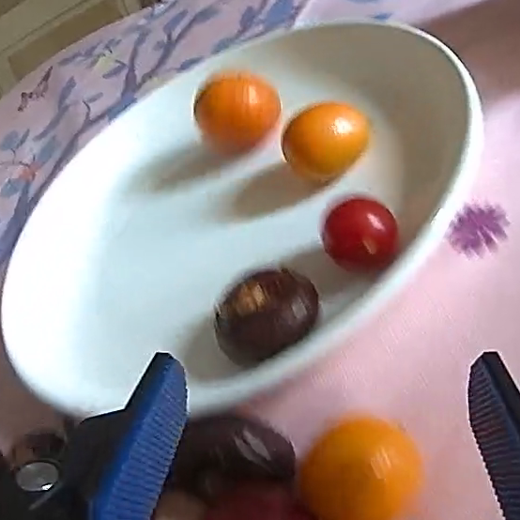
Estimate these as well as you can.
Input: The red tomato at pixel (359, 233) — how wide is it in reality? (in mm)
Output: 28 mm
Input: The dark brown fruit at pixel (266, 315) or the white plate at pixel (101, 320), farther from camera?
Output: the white plate
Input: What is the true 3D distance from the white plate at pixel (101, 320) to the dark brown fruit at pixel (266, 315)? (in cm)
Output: 11 cm
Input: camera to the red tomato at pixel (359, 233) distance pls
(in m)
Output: 0.21 m
